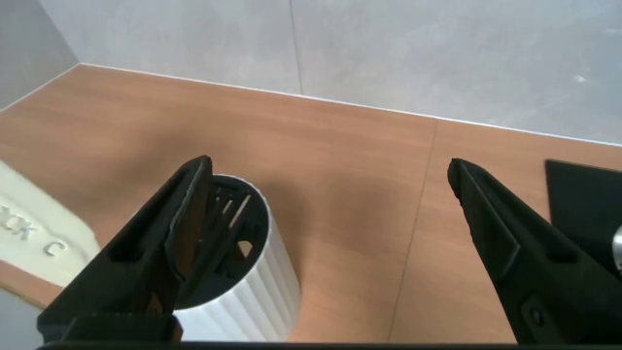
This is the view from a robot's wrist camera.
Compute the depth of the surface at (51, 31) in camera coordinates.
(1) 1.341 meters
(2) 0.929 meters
2
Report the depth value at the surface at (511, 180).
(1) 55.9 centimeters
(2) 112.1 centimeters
1
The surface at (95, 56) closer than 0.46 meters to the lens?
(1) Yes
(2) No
2
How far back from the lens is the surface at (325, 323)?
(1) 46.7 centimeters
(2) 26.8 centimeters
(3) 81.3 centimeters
1
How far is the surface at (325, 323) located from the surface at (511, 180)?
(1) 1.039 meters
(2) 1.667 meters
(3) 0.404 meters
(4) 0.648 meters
3
